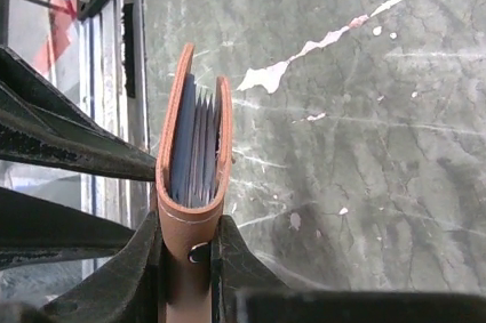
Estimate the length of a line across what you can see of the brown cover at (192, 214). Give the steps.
True span ≈ 1.6 cm
Opposite edges: (158, 210), (219, 218)
Span in the image = √((219 - 158)² + (218 - 210)²) = 62 px
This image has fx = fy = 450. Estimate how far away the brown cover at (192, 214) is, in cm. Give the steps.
Depth = focal length × true span / span in the image = 450 × 1.6 / 62 = 11.6 cm
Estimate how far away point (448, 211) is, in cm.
16.7
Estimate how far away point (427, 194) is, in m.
0.175
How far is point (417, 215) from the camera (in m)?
0.176
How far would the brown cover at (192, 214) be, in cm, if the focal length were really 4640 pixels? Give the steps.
Depth = focal length × true span / span in the image = 4640 × 1.6 / 62 = 119.7 cm
